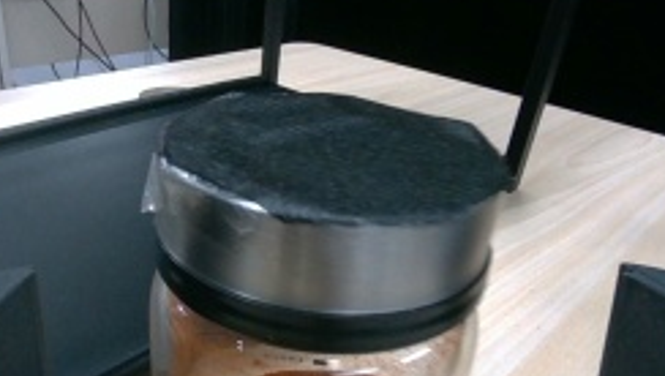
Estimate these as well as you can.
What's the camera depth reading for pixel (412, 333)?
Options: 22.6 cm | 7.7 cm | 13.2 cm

7.7 cm

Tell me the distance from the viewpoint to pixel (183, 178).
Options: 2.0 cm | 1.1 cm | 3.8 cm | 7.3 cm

7.3 cm

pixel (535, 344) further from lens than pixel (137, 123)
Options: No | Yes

No

